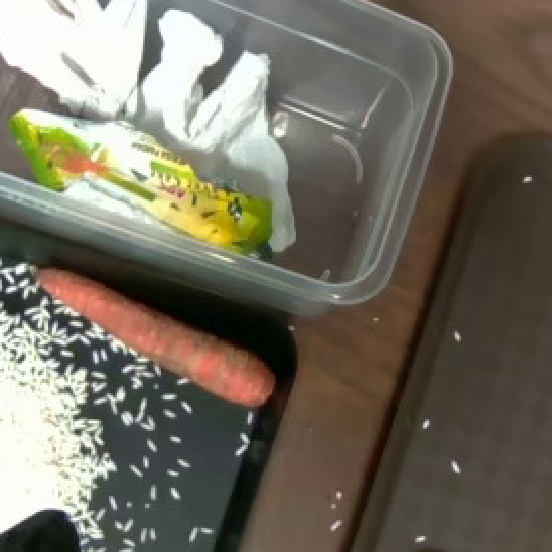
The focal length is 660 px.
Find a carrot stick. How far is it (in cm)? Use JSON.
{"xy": [188, 349], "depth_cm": 31.5}
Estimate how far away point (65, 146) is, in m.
0.301
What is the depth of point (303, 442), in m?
0.342
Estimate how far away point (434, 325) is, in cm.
36.3
